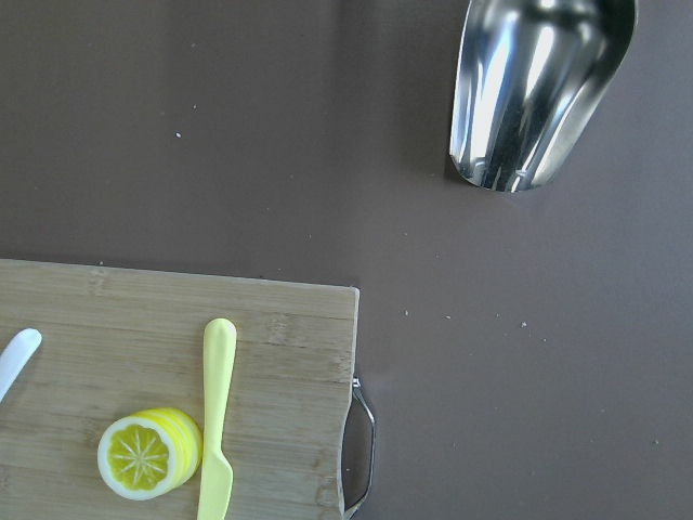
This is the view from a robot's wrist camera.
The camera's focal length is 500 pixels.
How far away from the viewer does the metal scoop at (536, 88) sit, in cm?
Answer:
Close to 31.2 cm.
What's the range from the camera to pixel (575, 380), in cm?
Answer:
I'd say 34.1 cm.
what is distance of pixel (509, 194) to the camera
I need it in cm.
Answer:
Estimated at 33.8 cm.
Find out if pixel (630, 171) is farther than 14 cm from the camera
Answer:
yes
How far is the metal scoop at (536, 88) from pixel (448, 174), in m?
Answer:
Roughly 0.075 m in a straight line.
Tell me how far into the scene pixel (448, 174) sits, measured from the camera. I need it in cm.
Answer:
It's roughly 34.1 cm from the lens.
